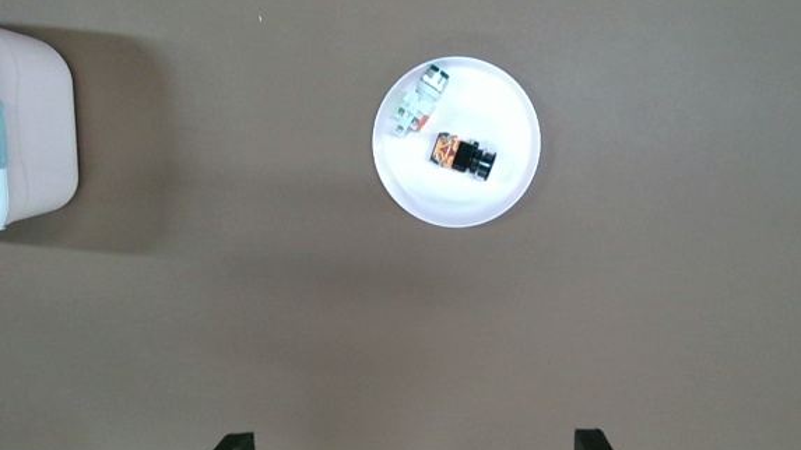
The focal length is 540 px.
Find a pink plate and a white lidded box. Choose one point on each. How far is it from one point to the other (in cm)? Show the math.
Pink plate: pixel (513, 185), depth ≈ 60.8 cm
White lidded box: pixel (35, 137), depth ≈ 55.3 cm
Difference in the image plane ≈ 50.1 cm
Depth difference = 60.8 − 55.3 = 5.5 cm
Distance = √(difference in the image plane² + depth difference²) = √(50.1² + 5.5²) = 50.4 cm
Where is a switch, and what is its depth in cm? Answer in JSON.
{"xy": [463, 157], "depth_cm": 58.4}
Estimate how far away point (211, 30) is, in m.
0.600
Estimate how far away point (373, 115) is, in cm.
60.8
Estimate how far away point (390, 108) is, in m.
0.594
